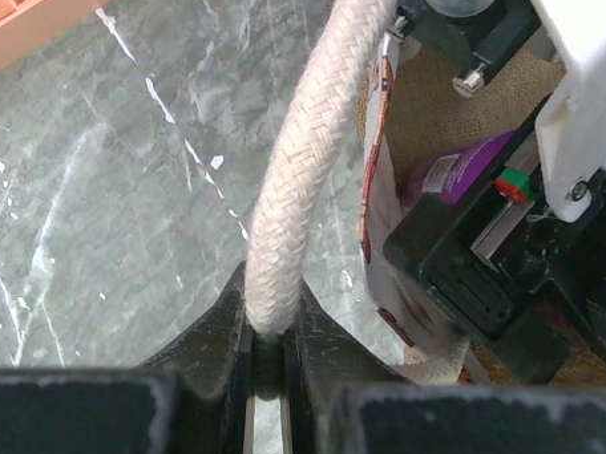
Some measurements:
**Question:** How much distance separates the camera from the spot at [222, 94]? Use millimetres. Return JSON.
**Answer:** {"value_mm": 298}

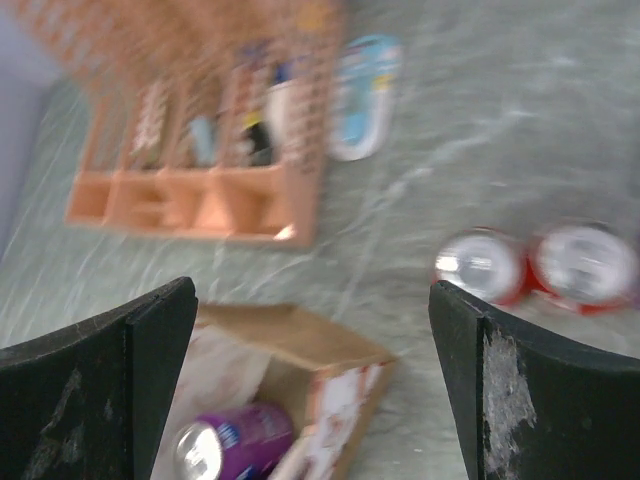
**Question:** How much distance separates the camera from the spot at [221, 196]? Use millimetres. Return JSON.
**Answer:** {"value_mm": 437}

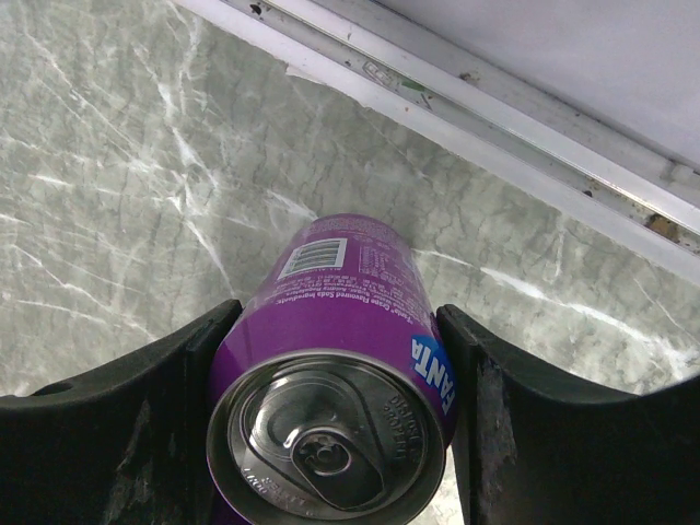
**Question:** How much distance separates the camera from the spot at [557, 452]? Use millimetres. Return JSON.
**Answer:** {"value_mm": 61}

